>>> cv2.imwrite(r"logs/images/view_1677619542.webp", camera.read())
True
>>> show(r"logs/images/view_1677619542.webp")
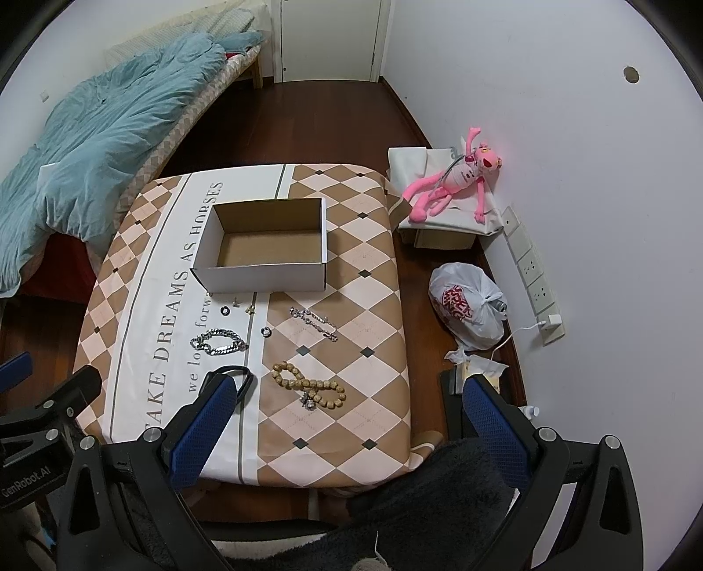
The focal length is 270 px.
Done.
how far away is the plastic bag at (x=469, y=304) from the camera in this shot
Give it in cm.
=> 70.0 cm.
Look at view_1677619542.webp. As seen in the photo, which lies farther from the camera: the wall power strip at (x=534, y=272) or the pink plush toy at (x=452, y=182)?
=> The pink plush toy.
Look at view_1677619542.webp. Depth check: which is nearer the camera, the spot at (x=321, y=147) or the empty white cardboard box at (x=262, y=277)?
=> The empty white cardboard box at (x=262, y=277).
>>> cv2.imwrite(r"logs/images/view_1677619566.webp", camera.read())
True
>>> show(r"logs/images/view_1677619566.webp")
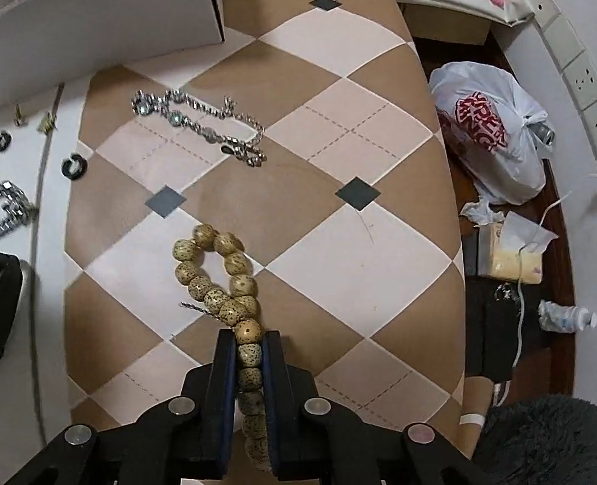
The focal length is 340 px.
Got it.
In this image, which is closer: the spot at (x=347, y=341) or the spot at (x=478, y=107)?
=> The spot at (x=347, y=341).
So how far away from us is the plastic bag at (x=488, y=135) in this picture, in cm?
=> 46.2 cm.
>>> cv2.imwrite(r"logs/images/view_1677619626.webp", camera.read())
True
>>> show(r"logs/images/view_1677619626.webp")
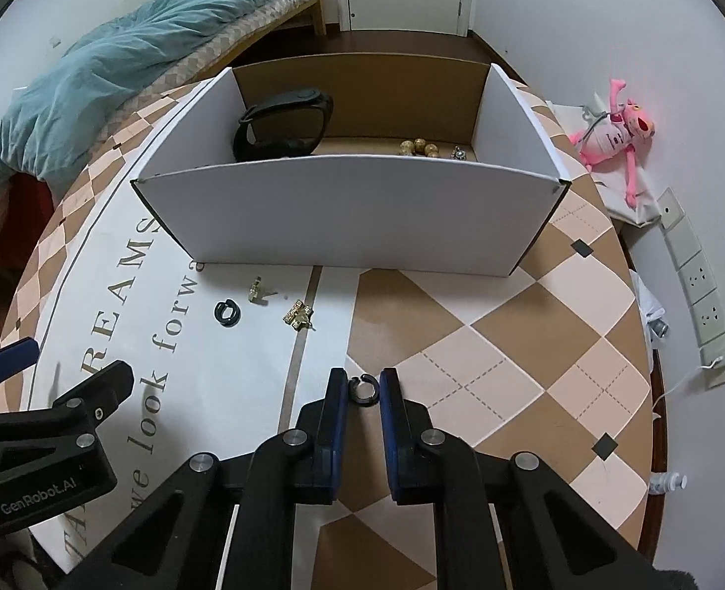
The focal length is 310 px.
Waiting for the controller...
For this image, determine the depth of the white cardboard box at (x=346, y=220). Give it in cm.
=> 12.4 cm.
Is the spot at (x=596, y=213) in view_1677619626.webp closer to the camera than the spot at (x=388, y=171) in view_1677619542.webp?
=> Yes.
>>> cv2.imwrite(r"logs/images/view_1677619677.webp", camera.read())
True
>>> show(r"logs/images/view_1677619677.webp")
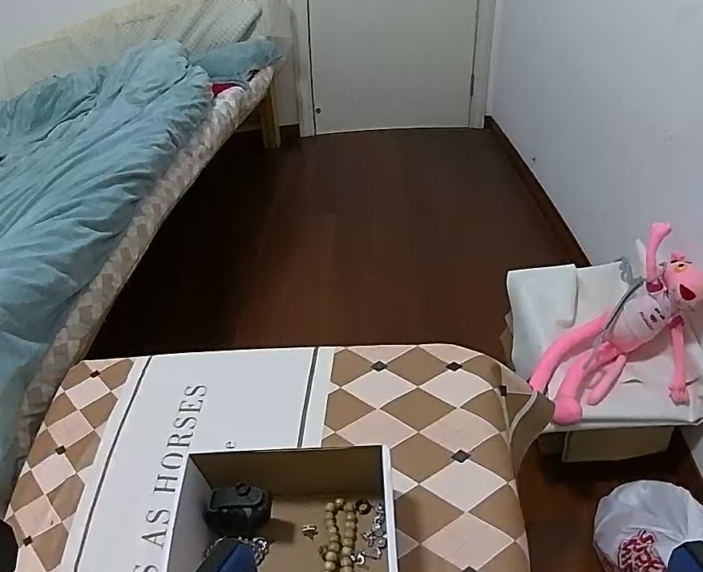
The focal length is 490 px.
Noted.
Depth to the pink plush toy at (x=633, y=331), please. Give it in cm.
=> 81.6 cm.
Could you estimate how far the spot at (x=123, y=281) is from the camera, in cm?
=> 87.7 cm.
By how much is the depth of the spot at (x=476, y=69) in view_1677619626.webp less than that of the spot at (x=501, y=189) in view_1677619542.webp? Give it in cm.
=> 60.8 cm.
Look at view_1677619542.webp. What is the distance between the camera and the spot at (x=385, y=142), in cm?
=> 136.3 cm.
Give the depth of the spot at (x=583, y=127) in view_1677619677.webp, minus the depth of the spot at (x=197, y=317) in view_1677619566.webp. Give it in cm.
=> 115.2 cm.
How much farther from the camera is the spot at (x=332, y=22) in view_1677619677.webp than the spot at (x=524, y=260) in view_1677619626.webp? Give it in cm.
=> 201.7 cm.
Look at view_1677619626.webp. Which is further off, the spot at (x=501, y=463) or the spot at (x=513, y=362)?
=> The spot at (x=513, y=362).
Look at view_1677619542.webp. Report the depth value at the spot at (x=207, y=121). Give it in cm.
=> 141.9 cm.
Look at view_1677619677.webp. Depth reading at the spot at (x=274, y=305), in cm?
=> 140.6 cm.
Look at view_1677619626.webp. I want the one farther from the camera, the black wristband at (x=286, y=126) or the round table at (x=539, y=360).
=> The black wristband.
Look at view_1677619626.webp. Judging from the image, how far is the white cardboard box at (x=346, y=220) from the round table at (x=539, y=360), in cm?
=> 11.2 cm.
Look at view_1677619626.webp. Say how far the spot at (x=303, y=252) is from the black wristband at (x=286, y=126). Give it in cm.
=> 12.1 cm.
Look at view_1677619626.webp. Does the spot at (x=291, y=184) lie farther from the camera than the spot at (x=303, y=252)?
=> No.
